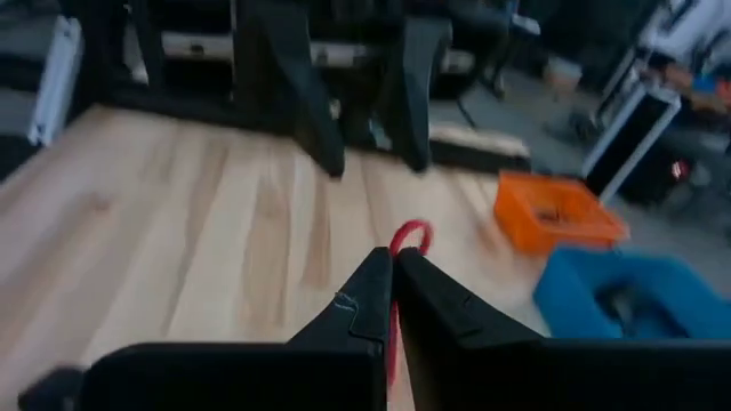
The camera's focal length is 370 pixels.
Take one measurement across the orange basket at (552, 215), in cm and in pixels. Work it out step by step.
Physical size ≈ 17.0 cm
Edges: (495, 210), (625, 225)
Size in the image = sqrt((625 - 495)^2 + (225 - 210)^2) = 131 px
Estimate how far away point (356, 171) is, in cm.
53.9
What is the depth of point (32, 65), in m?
0.484
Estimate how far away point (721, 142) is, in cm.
278.3
